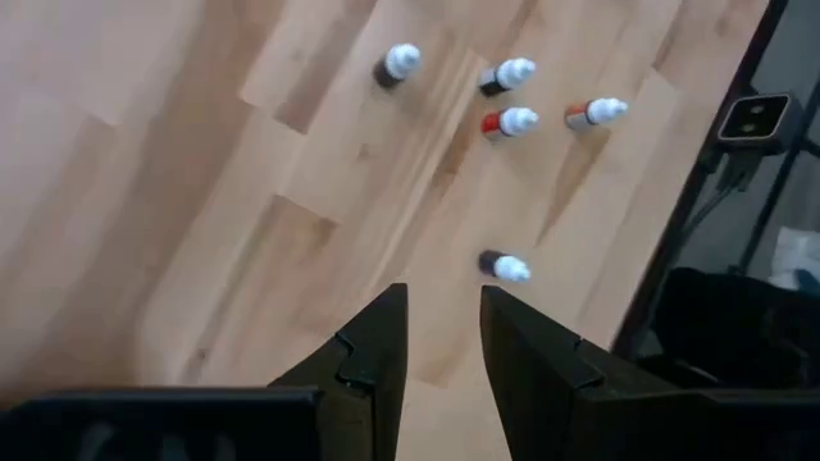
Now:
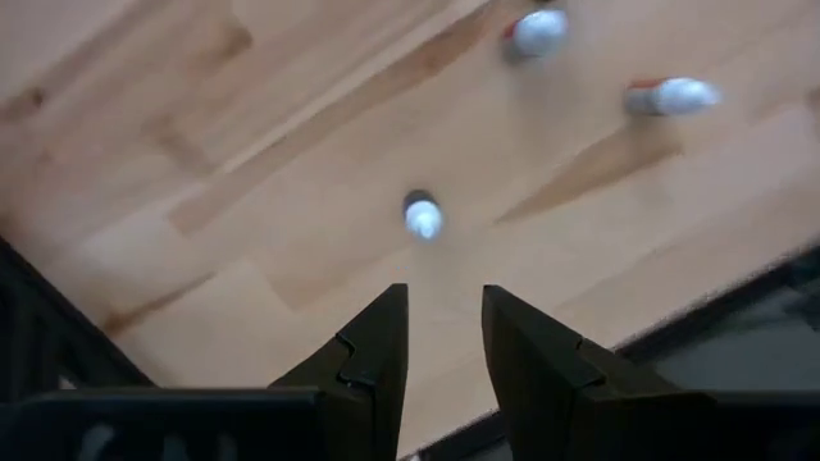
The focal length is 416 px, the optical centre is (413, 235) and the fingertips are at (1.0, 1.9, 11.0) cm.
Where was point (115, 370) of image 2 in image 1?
out of view
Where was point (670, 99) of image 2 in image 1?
[601, 114]
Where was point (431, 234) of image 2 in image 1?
[529, 275]
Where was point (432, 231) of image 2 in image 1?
[528, 272]
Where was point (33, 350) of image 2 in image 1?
out of view
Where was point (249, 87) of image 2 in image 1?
[346, 254]
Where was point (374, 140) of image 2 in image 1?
[441, 237]
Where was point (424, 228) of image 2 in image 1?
[523, 273]
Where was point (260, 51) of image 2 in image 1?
[344, 225]
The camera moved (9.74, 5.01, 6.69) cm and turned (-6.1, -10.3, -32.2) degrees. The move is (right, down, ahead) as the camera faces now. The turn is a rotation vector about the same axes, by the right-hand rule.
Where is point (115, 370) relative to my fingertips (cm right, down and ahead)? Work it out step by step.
Same point in image 1: out of view, so can't triangulate
Depth ~ 26.1 cm
Right of the camera ~ -18.9 cm
Down from the camera ~ 8.6 cm
Offset = (right, down, depth) - fingertips = (-18.9, 8.6, 26.1) - (1.0, 1.9, 11.0) = (-19.9, 6.7, 15.1) cm
Is that point where the fingertips would close? no
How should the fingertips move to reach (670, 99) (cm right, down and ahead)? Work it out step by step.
Same point in image 1: (601, 114)
Lens distortion: small
Corrected for the turn = (601, 114) rotated by (6.1, 10.3, 32.2) degrees = (759, 210)
Shift in y = 210 - 99 = 111 px
Pixels from centre = 210 - 235 = -25 px
Depth = (focal length * move down - pixels from centre * move ahead) / shift = (416 * 5.01 - (-25) * 6.69) / 111 = (2084.16 - (-167.25)) / 111 = 2251.41 / 111 = 20.3 cm
Right of the camera ~ 12.7 cm
Down from the camera ~ -6.7 cm
Offset = (right, down, depth) - fingertips = (12.7, -6.7, 20.3) - (1.0, 1.9, 11.0) = (11.7, -8.6, 9.3) cm
Is that point where the fingertips would close? no
